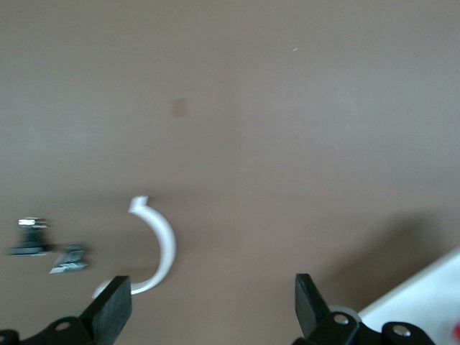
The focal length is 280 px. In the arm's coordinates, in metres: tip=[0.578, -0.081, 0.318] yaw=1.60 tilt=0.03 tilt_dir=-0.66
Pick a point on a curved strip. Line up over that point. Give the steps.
Curved strip: at (161, 241)
Where the gripper would land: (229, 190)
Error right in the image ≈ -0.125 m
Error up in the image ≈ -0.089 m
Image right, in the arm's axes = (cos(yaw), sin(yaw)) = (cos(1.60), sin(1.60)) = (-0.029, 1.000)
Image up, in the arm's axes = (-sin(yaw), cos(yaw)) = (-1.000, -0.029)
Move = error right * image right + error up * image up = -0.125 * (-0.029, 1.000) + (-0.089) * (-1.000, -0.029) = (0.093, -0.122) m
Target = tip + move = (0.578, -0.081) + (0.093, -0.122) = (0.671, -0.203) m
Length of the move = sqrt(0.093^2 + (-0.122)^2) = 0.153 m
Lined up before moving (within 0.02 m)? 0.153 >= 0.02, so no
